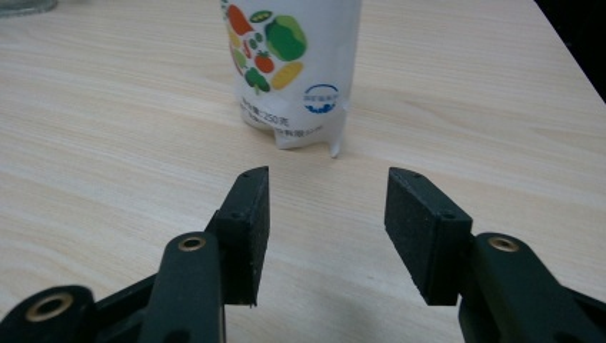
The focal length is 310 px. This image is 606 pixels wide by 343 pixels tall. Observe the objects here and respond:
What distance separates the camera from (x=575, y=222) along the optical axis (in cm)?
15.5

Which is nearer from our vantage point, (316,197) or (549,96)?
(316,197)

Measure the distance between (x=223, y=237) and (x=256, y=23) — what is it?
0.10 meters

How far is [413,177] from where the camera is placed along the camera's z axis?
91 millimetres

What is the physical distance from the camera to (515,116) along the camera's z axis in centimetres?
22.0

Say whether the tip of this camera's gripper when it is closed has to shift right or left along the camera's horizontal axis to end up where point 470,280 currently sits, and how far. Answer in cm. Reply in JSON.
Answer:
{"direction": "right", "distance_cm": 2.9}

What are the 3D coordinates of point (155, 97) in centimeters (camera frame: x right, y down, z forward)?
(-10.9, -5.4, 22.9)

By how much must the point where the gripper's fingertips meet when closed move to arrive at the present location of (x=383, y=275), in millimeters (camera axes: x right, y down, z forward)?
(26, 38, 21)

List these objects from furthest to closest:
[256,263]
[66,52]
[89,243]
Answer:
[66,52] → [89,243] → [256,263]

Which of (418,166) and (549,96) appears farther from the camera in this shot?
(549,96)

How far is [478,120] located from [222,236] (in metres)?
0.21

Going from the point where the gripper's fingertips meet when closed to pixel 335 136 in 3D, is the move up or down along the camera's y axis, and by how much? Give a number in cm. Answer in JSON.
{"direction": "up", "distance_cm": 2.6}

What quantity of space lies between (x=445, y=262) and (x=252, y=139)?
5.78 inches

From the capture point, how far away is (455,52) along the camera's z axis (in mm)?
296

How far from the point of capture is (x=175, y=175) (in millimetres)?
173

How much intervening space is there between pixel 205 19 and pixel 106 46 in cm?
10.7

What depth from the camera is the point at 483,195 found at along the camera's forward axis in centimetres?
16.6

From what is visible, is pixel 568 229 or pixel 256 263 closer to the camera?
pixel 256 263

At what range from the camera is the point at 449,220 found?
0.07 meters

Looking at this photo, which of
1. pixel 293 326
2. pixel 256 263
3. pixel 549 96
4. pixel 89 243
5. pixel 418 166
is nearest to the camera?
pixel 256 263

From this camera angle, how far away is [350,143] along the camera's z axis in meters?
0.20

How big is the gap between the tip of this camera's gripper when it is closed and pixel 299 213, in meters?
0.05

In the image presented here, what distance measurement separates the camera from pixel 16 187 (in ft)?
0.54

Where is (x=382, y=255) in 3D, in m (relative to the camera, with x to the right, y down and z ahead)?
(0.036, 0.038, 0.140)

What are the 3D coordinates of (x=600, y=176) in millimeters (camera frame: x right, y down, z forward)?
(172, 3, 178)

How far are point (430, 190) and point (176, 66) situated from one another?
24.9 centimetres

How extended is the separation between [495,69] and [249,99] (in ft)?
0.75
